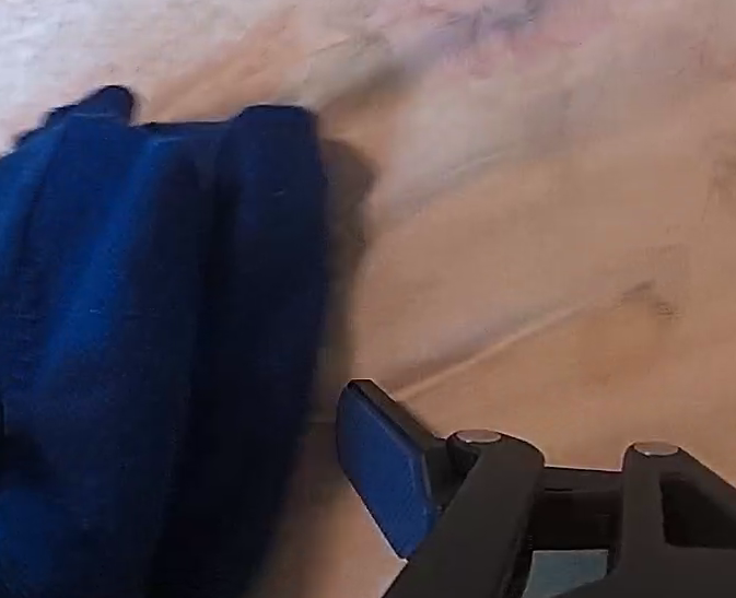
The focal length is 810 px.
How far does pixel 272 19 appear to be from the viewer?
0.25 metres

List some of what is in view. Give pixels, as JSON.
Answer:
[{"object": "blue garment", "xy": [100, 261]}]

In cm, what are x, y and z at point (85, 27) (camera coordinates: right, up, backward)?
(-12.2, 11.9, -33.0)

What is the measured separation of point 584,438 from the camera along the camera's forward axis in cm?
12.9

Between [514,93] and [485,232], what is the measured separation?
0.04 m

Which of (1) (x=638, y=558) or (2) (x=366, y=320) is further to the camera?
(2) (x=366, y=320)

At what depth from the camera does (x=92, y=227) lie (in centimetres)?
15.6

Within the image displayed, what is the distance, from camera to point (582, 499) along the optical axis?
90mm

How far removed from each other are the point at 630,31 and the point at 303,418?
111mm

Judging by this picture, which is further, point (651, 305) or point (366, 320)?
point (366, 320)

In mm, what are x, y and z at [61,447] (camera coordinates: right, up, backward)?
(-48, -25, -124)

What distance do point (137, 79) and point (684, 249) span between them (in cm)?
20.6

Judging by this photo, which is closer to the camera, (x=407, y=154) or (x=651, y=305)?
(x=651, y=305)

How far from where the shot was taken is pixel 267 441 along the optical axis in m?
0.14

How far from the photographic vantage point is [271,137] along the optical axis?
0.604 feet

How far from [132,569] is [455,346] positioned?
2.73 inches

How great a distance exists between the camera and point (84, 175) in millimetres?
163

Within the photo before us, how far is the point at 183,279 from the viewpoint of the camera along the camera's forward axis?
14.2 centimetres
